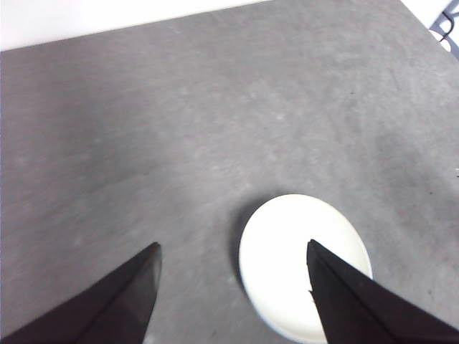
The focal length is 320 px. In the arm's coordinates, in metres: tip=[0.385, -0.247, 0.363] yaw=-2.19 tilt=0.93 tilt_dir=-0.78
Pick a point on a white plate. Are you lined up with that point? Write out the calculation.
White plate: at (290, 262)
Going straight down, the gripper lands at: (180, 336)
Offset right in the image ≈ 0.150 m
Offset up in the image ≈ 0.097 m
Image right, in the arm's axes = (cos(yaw), sin(yaw)) = (cos(-2.19), sin(-2.19)) = (-0.580, -0.814)
Image up, in the arm's axes = (-sin(yaw), cos(yaw)) = (0.814, -0.580)
Move = offset right × image right + offset up × image up = 0.150 × (-0.580, -0.814) + 0.097 × (0.814, -0.580) = (-0.008, -0.178) m
New position = tip + move = (0.385, -0.247) + (-0.008, -0.178) = (0.377, -0.425) m
Length of the move = √((-0.008)² + (-0.178)²) = 0.178 m
Lined up (within 0.02 m)? 0.178 ≥ 0.02, so no
